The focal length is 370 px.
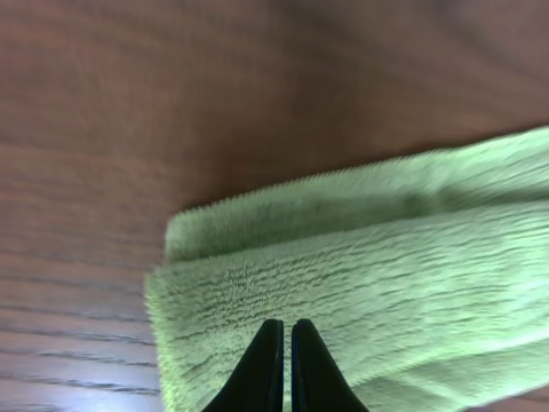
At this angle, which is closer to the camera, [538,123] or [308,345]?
[308,345]

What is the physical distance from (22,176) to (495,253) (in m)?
0.229

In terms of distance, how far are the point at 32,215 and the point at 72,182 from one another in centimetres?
2.1

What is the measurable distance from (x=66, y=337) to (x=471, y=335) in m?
0.190

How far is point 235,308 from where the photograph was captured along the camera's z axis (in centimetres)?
15.9

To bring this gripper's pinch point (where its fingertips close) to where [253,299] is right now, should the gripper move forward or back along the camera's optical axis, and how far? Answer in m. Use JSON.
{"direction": "forward", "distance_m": 0.066}

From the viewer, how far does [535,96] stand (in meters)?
0.210

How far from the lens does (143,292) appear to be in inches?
6.54

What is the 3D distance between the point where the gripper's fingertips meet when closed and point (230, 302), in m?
0.067

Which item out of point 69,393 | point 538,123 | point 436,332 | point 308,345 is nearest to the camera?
point 308,345

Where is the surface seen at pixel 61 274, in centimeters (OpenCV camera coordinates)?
(-9.1, 2.9, 16.1)

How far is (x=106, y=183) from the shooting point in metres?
0.167

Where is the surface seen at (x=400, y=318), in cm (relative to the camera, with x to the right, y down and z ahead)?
(6.0, 5.4, 17.4)

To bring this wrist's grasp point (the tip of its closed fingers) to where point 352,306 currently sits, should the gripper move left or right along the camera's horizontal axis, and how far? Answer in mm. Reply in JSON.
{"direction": "right", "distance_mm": 34}

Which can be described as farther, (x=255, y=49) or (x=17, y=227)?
(x=255, y=49)

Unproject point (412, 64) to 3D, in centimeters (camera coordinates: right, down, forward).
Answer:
(7.4, -7.6, 19.8)

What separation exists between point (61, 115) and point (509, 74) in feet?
0.774

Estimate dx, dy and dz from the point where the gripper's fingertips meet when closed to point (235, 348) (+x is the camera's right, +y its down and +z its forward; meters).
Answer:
(-0.018, 0.026, 0.062)

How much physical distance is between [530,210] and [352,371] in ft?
0.430

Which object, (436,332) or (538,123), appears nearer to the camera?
(436,332)

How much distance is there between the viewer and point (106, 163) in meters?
0.167

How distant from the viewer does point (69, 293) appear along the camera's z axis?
0.161m

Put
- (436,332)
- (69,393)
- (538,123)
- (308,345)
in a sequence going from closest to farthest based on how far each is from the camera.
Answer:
(308,345) < (69,393) < (436,332) < (538,123)

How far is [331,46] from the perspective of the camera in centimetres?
19.0

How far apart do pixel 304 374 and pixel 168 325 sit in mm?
106

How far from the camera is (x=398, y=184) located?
0.190 m

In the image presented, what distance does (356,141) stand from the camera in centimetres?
18.9
